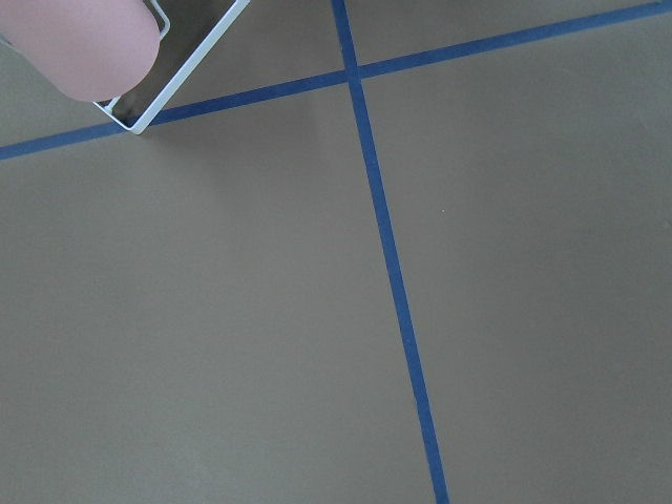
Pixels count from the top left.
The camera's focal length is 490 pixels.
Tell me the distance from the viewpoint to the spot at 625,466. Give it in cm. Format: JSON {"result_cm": 36.5}
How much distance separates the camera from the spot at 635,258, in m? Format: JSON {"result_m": 0.364}
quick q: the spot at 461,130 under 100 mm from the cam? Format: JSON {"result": false}
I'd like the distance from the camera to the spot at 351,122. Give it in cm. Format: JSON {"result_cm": 36.9}
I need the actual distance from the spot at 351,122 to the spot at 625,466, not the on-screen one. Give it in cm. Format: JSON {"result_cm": 33.1}
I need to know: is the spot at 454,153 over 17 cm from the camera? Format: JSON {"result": true}
